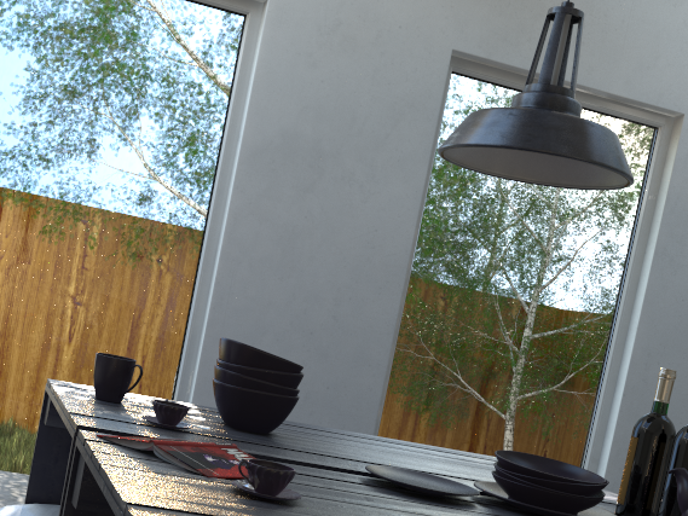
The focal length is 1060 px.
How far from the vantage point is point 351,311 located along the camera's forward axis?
383 cm

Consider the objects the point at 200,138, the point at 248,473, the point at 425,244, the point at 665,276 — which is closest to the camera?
the point at 248,473

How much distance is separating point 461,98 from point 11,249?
5.67 ft

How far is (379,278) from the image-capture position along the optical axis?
3.86m

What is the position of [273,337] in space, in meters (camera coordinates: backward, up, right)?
(-3.73, -0.28, -0.25)

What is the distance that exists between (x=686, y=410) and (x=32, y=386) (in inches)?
100.0

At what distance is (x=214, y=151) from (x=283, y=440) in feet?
5.00

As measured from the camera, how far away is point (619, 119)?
4269mm

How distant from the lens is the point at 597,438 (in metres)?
4.25

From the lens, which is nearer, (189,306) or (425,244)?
(189,306)

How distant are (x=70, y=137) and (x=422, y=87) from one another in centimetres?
126

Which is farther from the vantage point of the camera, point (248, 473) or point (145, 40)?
point (145, 40)

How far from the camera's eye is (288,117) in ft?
12.3

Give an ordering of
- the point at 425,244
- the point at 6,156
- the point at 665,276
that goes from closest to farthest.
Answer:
the point at 6,156, the point at 425,244, the point at 665,276

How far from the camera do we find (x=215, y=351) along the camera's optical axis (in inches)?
144

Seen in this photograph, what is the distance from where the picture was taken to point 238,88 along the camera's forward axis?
373 cm

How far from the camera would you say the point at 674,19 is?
14.0 ft

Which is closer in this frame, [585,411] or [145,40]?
[145,40]

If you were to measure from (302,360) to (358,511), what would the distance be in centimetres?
202

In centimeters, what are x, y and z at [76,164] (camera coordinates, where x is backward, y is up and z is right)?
(-358, 32, -90)

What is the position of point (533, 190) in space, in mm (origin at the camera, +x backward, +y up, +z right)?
(-4151, 246, 712)

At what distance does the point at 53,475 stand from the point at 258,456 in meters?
0.86

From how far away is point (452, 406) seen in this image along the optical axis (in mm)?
4053
